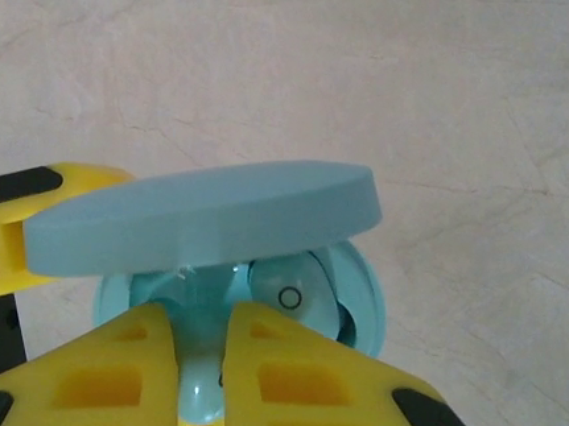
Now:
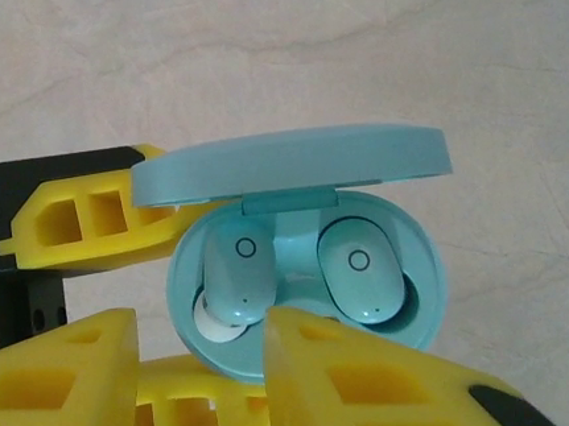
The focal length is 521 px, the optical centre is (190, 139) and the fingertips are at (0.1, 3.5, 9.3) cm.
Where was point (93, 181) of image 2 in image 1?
[5, 209]
